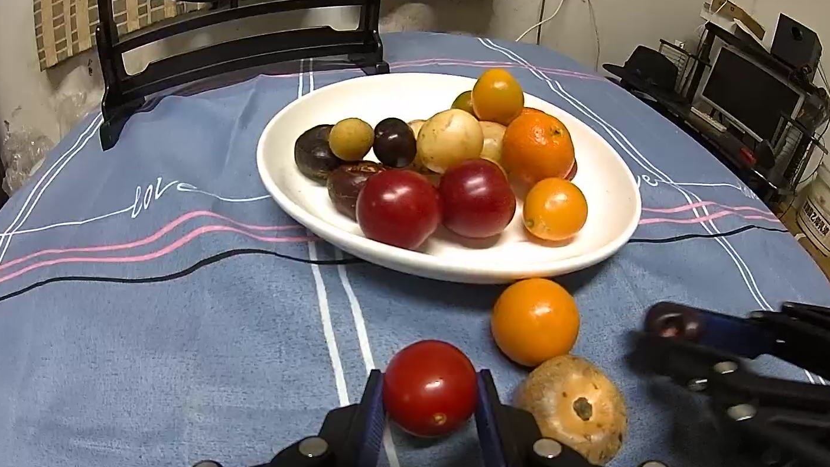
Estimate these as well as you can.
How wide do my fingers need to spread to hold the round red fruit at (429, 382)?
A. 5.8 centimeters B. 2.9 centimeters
B. 2.9 centimeters
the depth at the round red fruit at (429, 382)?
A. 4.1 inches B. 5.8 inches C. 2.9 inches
A. 4.1 inches
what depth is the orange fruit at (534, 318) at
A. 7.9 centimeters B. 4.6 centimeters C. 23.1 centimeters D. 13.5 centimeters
D. 13.5 centimeters
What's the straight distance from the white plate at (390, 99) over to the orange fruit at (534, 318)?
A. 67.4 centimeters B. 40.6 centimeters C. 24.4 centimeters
C. 24.4 centimeters
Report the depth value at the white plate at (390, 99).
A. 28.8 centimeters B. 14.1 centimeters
A. 28.8 centimeters
